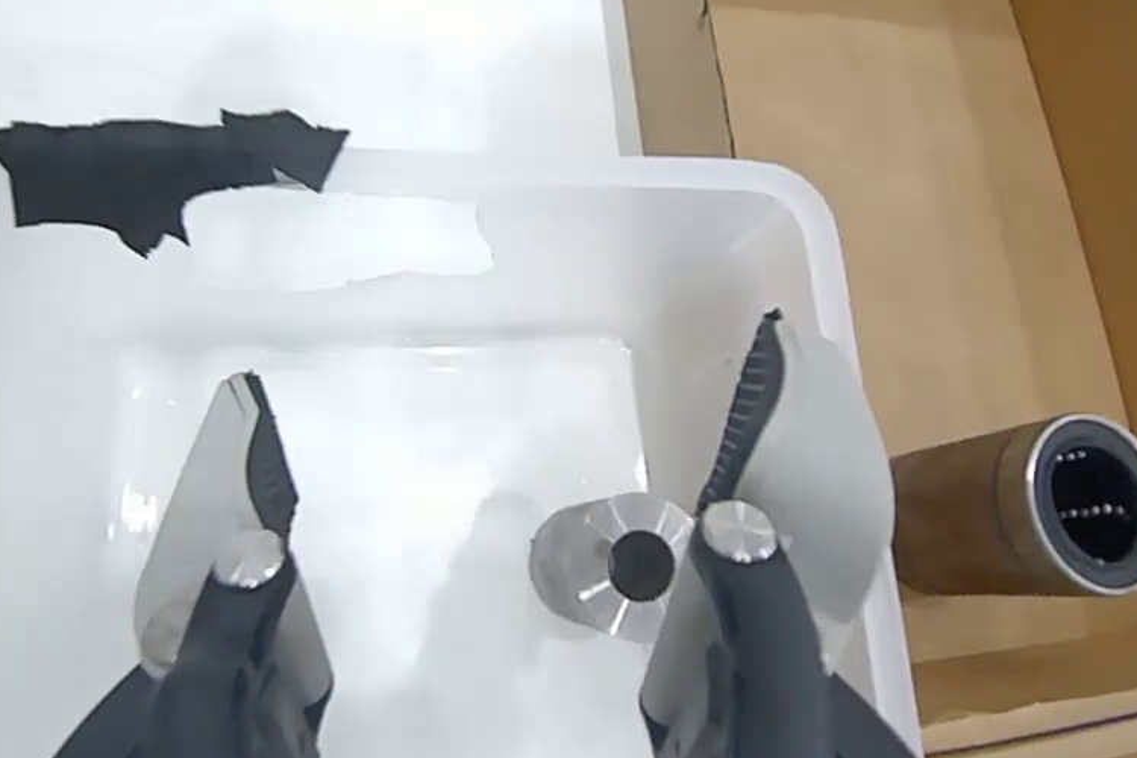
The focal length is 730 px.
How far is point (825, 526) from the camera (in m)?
0.10
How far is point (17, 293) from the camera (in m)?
0.17
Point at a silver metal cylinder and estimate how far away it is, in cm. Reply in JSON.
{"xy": [1042, 507], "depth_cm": 19.1}
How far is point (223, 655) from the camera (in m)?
0.08
